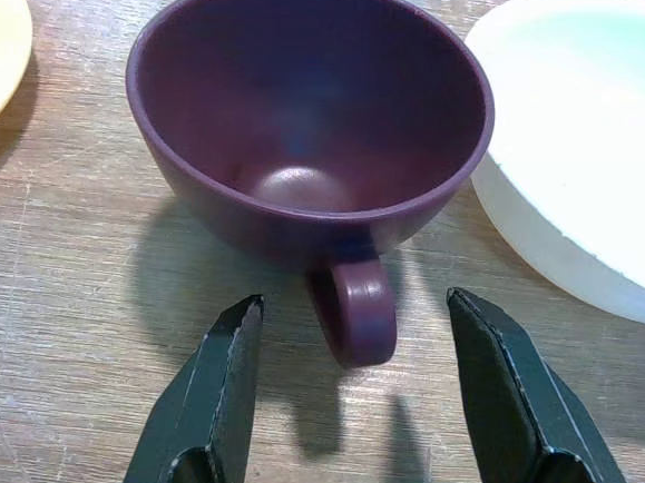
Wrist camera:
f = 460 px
Seen from the camera, the spot at pixel 354,285 lies at a depth of ten centimetres.
From the lens, the spot at pixel 632,61 is about twenty-two centimetres away.
The depth at the spot at pixel 625,193 is twenty centimetres.
